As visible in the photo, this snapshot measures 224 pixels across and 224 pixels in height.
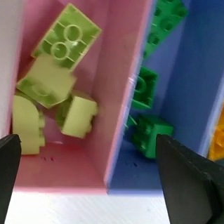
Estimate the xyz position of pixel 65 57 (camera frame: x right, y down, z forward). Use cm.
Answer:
(-3.5, -4.1, 20.6)

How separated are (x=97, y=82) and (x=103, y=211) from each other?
144mm

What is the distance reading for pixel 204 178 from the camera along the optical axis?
0.086 meters

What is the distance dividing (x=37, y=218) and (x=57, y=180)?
0.104 meters

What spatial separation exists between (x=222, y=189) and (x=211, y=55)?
0.546 feet

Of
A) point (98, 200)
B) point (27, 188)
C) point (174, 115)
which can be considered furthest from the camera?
point (98, 200)

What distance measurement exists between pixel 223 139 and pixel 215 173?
0.185 meters

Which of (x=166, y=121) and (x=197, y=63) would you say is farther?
(x=166, y=121)

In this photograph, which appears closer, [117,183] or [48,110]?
[117,183]

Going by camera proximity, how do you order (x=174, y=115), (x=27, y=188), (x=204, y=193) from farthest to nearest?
(x=174, y=115) → (x=27, y=188) → (x=204, y=193)

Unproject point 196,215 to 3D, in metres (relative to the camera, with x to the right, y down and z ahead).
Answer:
(0.028, 0.034, 0.091)

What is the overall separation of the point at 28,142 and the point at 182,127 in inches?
5.11

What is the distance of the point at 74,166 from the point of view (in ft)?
0.695

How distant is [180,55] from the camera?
25.6cm

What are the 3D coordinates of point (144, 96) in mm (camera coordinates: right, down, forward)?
(28, -13, 239)

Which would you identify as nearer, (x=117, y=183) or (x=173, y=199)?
(x=173, y=199)

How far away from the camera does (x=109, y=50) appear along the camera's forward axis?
0.215 metres

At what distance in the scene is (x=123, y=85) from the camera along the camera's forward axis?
0.609 ft

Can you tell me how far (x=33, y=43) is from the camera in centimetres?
21.5

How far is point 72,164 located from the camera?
0.215 meters

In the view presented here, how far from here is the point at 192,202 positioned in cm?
9.5

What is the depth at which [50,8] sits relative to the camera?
0.212 metres

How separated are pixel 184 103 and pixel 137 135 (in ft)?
0.168
